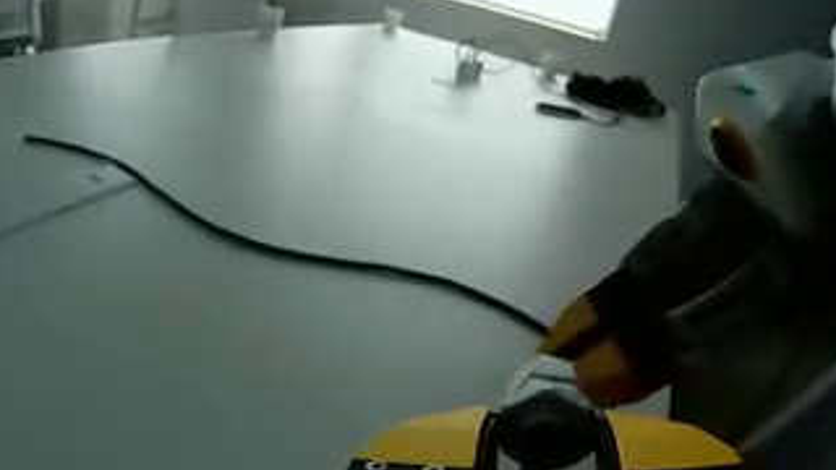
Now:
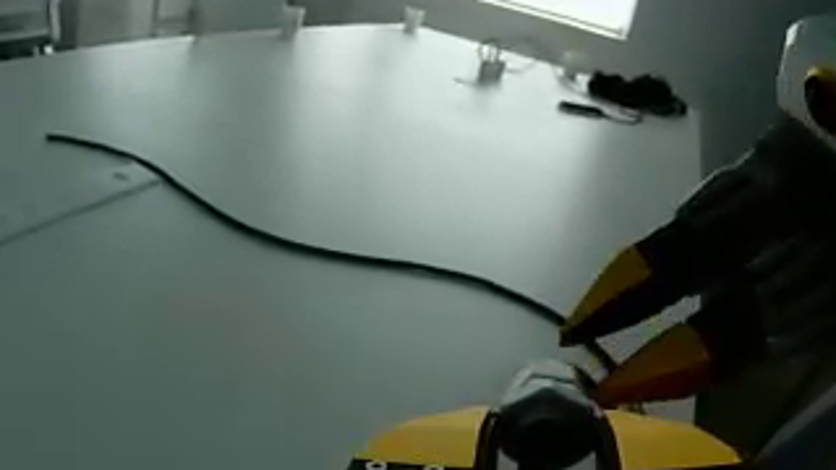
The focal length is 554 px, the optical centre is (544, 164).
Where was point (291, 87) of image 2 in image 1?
[269, 89]
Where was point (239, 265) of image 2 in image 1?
[216, 267]
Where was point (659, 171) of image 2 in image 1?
[638, 172]
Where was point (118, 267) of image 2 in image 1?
[97, 270]
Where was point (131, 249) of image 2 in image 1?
[110, 251]
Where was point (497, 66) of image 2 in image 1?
[475, 67]
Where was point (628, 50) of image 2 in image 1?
[606, 52]
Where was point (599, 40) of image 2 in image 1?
[578, 41]
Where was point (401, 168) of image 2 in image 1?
[378, 170]
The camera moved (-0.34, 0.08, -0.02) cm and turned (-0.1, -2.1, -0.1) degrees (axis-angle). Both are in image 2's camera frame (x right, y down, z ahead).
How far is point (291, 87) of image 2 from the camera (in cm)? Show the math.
In image 1: (269, 89)
Lens distortion: too large to triangulate
Depth ≈ 93.2 cm
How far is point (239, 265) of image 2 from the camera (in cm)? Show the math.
In image 1: (216, 267)
Lens distortion: too large to triangulate
Depth ≈ 41.9 cm
